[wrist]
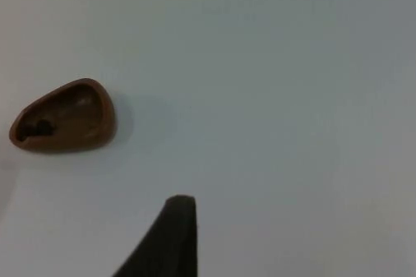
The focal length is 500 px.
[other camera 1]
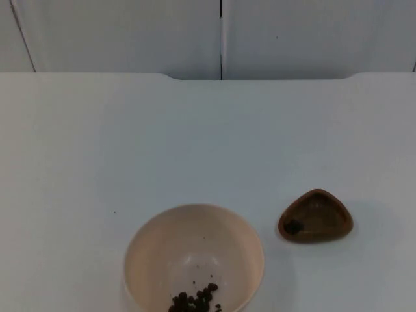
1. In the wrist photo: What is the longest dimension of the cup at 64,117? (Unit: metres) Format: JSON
{"result_m": 0.095}
